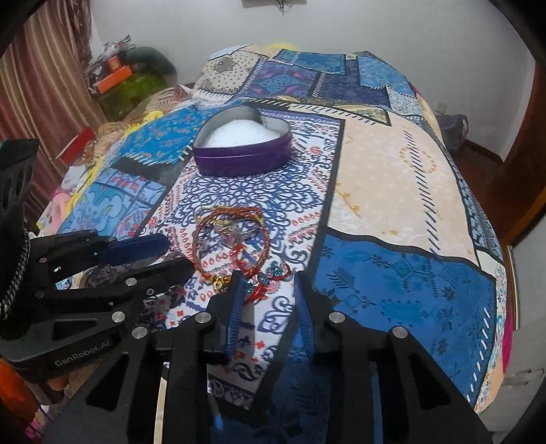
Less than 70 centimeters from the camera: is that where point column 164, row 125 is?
Yep.
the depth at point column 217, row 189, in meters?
Approximately 0.193 meters.
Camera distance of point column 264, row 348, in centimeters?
Approximately 9.4 centimeters.
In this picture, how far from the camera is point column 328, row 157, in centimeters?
Approximately 21.5 centimeters.
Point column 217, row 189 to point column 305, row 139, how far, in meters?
Approximately 0.124 meters.
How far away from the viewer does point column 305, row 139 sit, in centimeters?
Approximately 23.7 centimeters.
